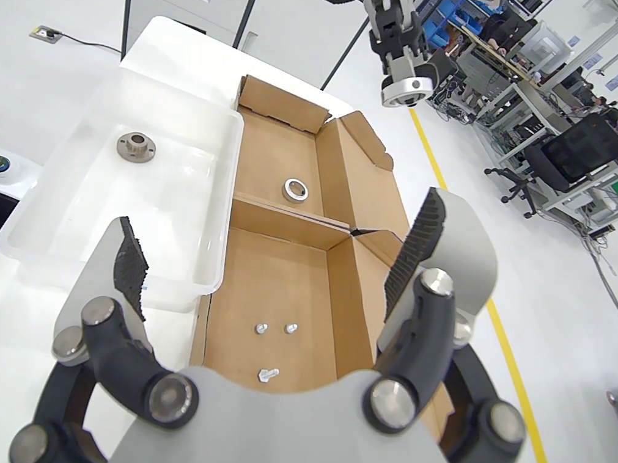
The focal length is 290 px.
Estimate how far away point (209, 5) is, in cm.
94.3
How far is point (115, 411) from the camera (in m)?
0.283
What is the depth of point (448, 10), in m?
4.787
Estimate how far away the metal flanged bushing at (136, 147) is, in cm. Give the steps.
Real size ~ 4.7 cm
Edge pixels: (136, 132), (136, 162)
Size in the image = 162 - 132 = 30 px
Distance from the camera = focal length * real size / size in the image = 290 * 4.7 / 30 = 45.4 cm
